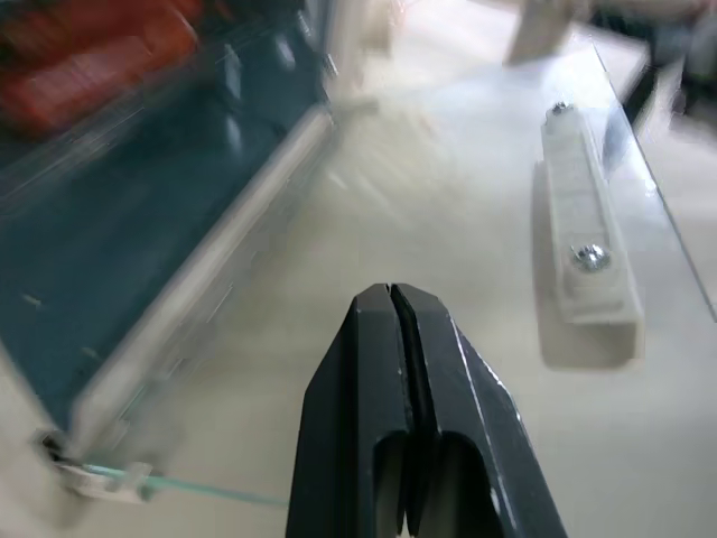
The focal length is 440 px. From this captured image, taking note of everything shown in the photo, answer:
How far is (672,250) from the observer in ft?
0.88

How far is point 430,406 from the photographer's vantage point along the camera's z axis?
5.9 centimetres

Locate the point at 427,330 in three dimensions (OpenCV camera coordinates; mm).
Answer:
(11, 10, 71)

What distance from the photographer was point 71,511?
0.13 meters

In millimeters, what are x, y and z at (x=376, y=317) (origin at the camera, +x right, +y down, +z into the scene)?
(3, 8, 74)

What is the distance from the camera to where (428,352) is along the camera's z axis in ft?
0.22

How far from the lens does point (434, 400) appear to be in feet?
0.20

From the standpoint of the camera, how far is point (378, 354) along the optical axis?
6.6 cm

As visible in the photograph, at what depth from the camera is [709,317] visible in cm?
23.5

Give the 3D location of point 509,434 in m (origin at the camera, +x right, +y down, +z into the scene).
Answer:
(0.020, 0.022, 0.059)

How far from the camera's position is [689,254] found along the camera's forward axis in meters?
0.27

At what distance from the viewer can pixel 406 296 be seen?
8.1cm
